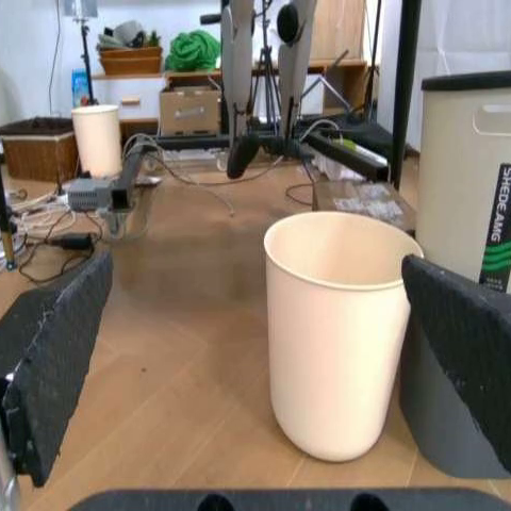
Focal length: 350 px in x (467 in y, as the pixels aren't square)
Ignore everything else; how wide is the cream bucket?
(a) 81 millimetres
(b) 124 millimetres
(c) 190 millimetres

(c) 190 millimetres

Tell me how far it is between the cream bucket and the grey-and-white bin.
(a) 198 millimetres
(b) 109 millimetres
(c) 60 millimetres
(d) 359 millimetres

(a) 198 millimetres

